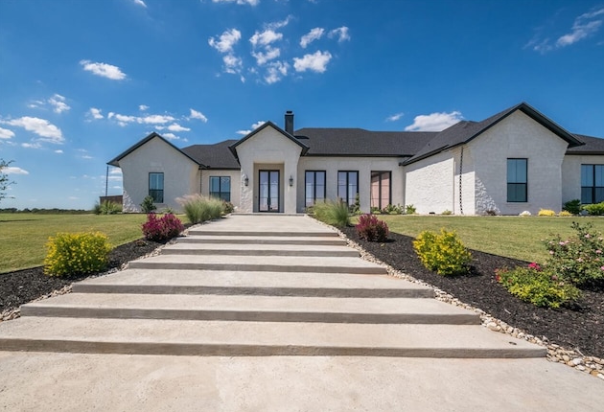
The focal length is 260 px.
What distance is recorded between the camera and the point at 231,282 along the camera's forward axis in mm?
4598

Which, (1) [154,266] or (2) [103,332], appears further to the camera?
(1) [154,266]

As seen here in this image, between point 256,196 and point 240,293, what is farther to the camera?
point 256,196

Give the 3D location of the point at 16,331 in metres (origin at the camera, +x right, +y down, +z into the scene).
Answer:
(-3.64, 1.59, 3.34)

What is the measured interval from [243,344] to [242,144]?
13993mm

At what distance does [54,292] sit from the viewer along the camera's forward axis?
4357 millimetres

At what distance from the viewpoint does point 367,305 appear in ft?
13.0

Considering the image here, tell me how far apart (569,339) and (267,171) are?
15.7m

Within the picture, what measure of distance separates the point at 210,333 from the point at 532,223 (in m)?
12.0

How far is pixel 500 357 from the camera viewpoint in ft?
10.1

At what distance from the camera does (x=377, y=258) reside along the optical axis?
5.95 metres

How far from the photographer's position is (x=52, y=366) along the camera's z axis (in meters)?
2.85

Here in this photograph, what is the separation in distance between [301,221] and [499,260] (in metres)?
6.52

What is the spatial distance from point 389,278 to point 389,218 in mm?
7575

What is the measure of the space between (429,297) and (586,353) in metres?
1.78

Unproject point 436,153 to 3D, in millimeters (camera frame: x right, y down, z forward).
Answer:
(8103, -3152, 15599)

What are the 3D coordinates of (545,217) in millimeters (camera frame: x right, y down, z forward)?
(11753, 524, 12531)

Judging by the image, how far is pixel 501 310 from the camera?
3.85 metres

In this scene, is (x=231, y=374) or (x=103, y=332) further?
(x=103, y=332)

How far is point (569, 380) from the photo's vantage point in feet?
8.69

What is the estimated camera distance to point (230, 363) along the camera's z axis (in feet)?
9.46

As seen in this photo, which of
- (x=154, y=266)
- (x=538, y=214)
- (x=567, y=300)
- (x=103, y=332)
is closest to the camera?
(x=103, y=332)

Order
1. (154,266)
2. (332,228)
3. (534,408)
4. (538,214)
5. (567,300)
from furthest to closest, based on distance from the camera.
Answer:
(538,214) > (332,228) > (154,266) > (567,300) > (534,408)
